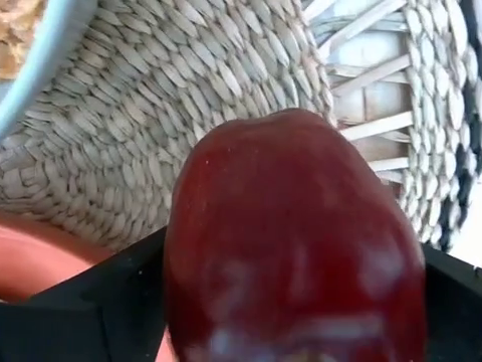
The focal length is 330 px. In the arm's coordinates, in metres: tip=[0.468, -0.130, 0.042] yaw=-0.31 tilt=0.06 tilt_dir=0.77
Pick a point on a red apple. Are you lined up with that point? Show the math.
Red apple: at (294, 241)
Where the gripper would land: (278, 237)
Gap right in the picture ≈ -0.002 m
Gap up in the picture ≈ 0.020 m
Picture right, in the arm's axes = (cos(yaw), sin(yaw)) = (cos(-0.31), sin(-0.31)) = (0.952, -0.305)
Picture up, in the arm's axes = (-sin(yaw), cos(yaw)) = (0.305, 0.952)
Move = gap right × picture right + gap up × picture up = -0.002 × (0.952, -0.305) + 0.020 × (0.305, 0.952) = (0.004, 0.020) m
New position = tip + move = (0.468, -0.130) + (0.004, 0.020) = (0.472, -0.110) m
Distance to move = √(0.004² + 0.020²) = 0.02040 m
Lined up (within 0.02 m)? 0.02040 ≥ 0.02, so no
